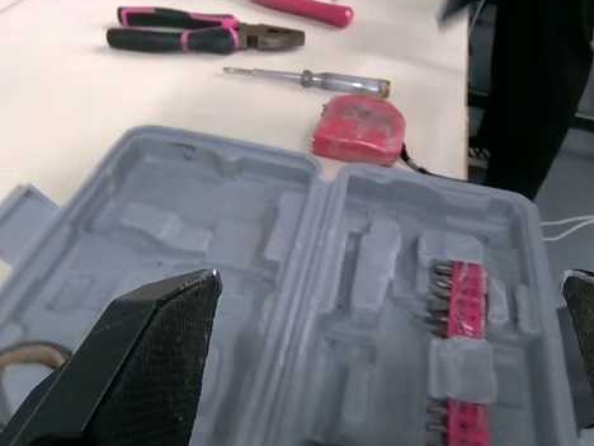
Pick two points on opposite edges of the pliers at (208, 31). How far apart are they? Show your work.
Physical size: about 15.0 cm
Edges: (112, 28), (304, 35)
Size in pixels = sqrt((304 - 112)^2 + (35 - 28)^2) = 192 px
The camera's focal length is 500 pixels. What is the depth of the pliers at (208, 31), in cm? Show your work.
Distance from the camera = focal length * physical size / size in pixels = 500 * 15.0 / 192 = 39.1 cm
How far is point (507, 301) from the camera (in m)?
0.25
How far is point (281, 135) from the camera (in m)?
0.34
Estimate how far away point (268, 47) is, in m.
0.41
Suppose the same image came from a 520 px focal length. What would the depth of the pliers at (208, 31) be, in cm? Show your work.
Distance from the camera = focal length * physical size / size in pixels = 520 * 15.0 / 192 = 40.6 cm
